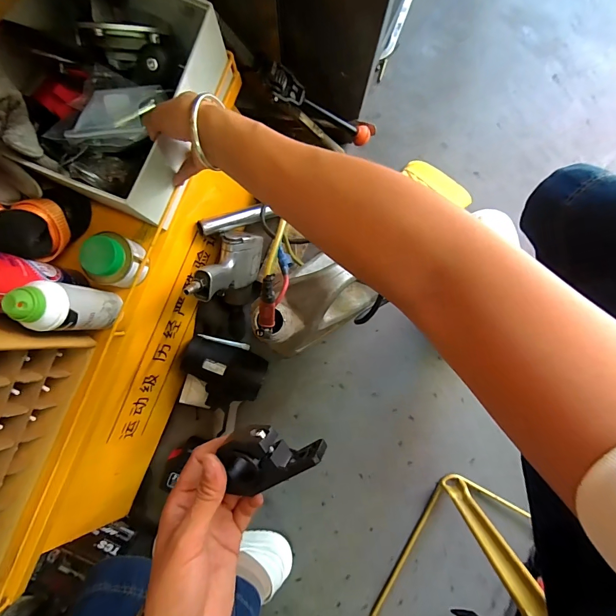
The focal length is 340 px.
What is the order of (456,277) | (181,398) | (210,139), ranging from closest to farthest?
(456,277) → (210,139) → (181,398)

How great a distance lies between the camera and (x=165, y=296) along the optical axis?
1.840 ft

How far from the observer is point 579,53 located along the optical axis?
2.407ft

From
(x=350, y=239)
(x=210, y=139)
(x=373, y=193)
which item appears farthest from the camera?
(x=210, y=139)

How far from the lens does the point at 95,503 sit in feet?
1.962

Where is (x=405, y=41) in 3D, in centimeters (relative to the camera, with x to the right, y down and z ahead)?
(19.7, -55.0, 72.7)

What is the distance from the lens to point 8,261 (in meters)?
0.326

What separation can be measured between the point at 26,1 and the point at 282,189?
433 mm

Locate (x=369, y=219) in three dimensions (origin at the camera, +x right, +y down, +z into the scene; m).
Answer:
(0.036, -0.053, 0.210)

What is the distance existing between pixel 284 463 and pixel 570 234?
14.23 inches

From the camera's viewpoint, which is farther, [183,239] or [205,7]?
[183,239]

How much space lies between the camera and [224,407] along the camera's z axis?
0.634 m

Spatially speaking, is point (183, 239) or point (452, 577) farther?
point (452, 577)

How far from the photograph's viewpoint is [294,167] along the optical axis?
0.800ft

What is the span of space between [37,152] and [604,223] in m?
0.573

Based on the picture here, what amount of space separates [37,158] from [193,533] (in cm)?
40.7

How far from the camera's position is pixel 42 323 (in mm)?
324

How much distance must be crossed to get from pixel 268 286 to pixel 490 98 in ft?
2.242

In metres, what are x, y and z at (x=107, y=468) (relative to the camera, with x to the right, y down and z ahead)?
(-0.361, 0.288, 0.587)

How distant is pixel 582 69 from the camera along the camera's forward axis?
737 mm

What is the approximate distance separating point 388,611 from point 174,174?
0.862 metres

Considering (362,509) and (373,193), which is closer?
(373,193)

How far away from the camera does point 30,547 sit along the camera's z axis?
427 millimetres
